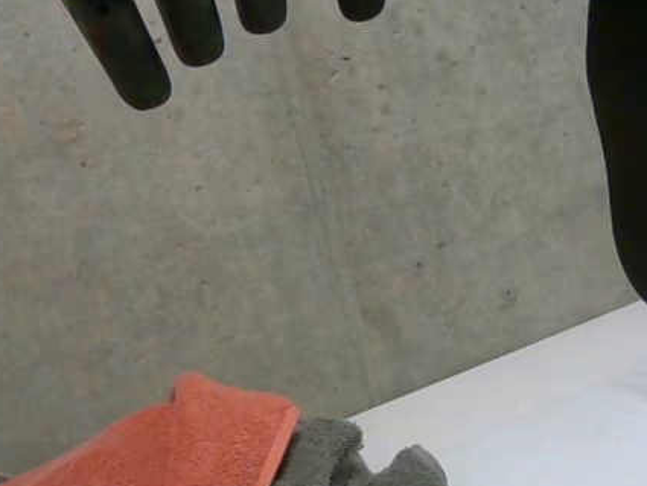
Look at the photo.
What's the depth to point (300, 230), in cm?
approx. 72.2 cm
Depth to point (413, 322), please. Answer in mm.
approx. 760 mm
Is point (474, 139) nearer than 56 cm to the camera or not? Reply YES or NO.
NO
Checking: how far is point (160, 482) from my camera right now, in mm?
approx. 375 mm
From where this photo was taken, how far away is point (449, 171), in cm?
approx. 76.4 cm
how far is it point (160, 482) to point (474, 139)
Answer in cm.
approx. 56.9 cm
